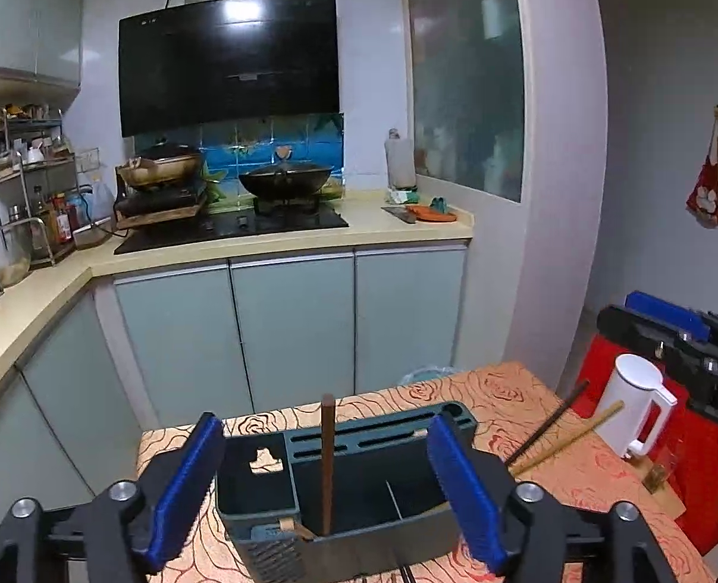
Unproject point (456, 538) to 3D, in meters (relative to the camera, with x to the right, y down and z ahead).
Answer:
(0.103, 0.239, 0.293)

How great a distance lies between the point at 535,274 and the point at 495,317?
7.68 inches

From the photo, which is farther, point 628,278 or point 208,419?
point 628,278

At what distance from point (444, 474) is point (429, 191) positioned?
4.694 ft

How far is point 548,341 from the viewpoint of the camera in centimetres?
105.9

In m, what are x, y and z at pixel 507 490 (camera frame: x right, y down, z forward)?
(0.037, 0.047, 0.074)

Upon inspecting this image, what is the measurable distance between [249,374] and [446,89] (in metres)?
1.223

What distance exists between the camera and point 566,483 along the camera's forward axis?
0.383m

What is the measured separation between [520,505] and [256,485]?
24.0 centimetres

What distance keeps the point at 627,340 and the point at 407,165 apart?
1.449 m

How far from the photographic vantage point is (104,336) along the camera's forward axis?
95.4 cm

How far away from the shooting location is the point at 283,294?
1.076 m

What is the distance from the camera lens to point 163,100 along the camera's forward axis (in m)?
1.103

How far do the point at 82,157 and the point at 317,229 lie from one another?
110.7 centimetres

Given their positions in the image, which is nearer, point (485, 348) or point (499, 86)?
point (499, 86)

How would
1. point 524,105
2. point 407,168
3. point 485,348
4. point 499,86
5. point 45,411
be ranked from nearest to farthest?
point 45,411, point 524,105, point 499,86, point 485,348, point 407,168

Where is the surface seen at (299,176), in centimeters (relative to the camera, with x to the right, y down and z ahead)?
(-18.0, -36.5, 110.8)

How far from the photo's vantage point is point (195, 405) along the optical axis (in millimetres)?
1152

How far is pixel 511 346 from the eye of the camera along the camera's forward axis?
102.5 centimetres

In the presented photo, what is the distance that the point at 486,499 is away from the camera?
7.2 cm

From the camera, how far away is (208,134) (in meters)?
1.311

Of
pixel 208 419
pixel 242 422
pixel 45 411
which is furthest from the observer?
pixel 45 411

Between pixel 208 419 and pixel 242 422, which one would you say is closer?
pixel 208 419
